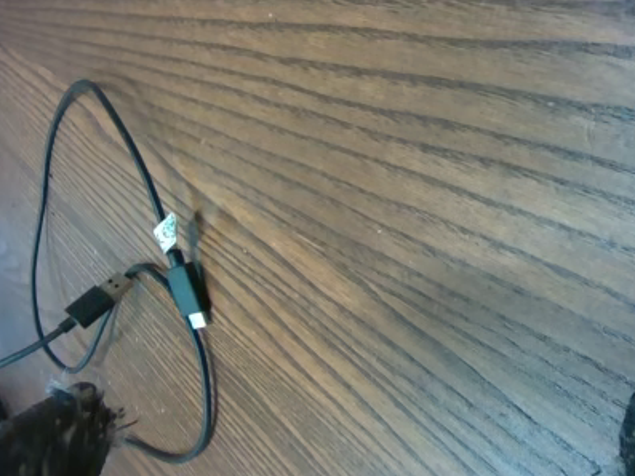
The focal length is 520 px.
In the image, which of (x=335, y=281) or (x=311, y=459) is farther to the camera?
(x=311, y=459)

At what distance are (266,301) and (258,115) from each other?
0.066m

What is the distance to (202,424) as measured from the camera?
0.244 metres

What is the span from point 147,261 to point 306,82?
14.0 centimetres

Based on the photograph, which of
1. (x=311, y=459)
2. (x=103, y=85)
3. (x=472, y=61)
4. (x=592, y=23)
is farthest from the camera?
(x=103, y=85)

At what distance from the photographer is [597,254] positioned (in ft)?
0.335

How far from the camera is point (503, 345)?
0.400 feet

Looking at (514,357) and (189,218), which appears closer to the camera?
(514,357)

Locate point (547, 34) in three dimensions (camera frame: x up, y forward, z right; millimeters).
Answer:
(43, 103, 48)

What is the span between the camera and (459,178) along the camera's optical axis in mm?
124

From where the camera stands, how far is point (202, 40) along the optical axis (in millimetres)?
198

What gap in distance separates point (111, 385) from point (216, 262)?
6.16 inches

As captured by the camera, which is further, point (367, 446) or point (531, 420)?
point (367, 446)

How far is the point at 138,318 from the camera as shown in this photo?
27.8 centimetres

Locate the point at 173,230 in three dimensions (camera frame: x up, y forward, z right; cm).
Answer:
(0.3, 21.4, -5.7)

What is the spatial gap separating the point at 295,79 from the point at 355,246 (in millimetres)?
56

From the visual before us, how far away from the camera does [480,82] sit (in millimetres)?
116

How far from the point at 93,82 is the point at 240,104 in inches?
5.14

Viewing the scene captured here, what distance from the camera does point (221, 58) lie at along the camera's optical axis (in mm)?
190

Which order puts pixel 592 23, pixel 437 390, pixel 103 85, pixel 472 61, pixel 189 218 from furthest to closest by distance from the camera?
pixel 103 85 → pixel 189 218 → pixel 437 390 → pixel 472 61 → pixel 592 23

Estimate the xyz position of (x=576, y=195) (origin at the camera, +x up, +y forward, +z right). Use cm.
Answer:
(0.9, 10.3, 5.4)

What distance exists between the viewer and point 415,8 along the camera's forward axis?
126 mm
